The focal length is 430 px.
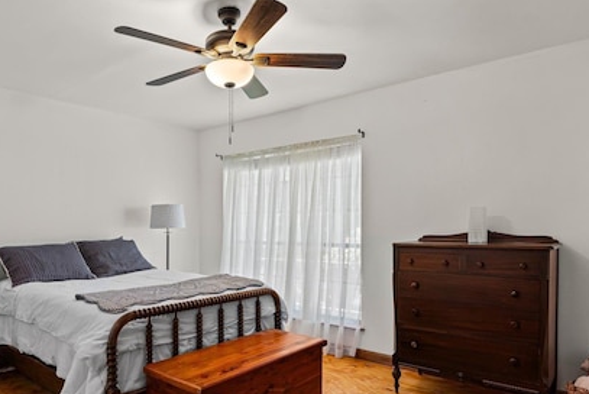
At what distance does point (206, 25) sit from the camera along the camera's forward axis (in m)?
2.59

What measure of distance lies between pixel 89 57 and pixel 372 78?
219 centimetres

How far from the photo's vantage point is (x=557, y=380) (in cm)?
309

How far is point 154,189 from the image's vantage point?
4.73 meters

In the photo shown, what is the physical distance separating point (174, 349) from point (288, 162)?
2.51 m

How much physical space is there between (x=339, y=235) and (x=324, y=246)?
18 cm

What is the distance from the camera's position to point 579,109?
3.15 metres

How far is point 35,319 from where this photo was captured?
255cm

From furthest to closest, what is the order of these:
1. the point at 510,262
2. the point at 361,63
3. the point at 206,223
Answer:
the point at 206,223 → the point at 361,63 → the point at 510,262

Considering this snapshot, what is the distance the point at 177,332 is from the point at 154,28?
1791 mm

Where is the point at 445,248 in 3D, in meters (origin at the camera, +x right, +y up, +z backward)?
(0.99, -0.35, -3.04)

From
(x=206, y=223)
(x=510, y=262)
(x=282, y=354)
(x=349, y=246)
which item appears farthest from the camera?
(x=206, y=223)

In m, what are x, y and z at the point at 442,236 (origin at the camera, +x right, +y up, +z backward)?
(1.14, -0.33, -3.57)

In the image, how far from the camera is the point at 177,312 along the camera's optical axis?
2371 millimetres

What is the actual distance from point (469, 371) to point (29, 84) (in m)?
3.97

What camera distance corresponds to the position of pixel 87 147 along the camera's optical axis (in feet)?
13.5

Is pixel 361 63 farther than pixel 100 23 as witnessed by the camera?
Yes

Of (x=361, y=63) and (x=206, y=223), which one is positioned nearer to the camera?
(x=361, y=63)

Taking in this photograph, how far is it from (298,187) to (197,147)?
1.64 metres

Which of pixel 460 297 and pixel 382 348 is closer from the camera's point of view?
pixel 460 297

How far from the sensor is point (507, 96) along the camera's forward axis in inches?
133

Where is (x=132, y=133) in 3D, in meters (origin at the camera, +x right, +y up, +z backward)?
(-1.75, 0.68, -4.55)

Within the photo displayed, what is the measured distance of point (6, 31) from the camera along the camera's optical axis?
252 centimetres
